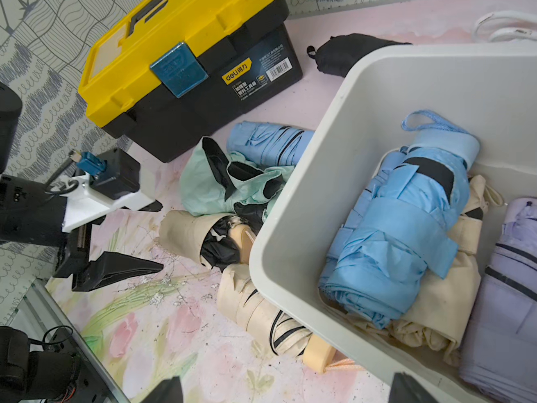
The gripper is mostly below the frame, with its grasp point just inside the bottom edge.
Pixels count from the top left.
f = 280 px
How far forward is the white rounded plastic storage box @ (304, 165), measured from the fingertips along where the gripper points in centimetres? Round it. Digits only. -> 16
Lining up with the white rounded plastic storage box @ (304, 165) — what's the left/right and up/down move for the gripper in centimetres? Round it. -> right: 2, then up: 4
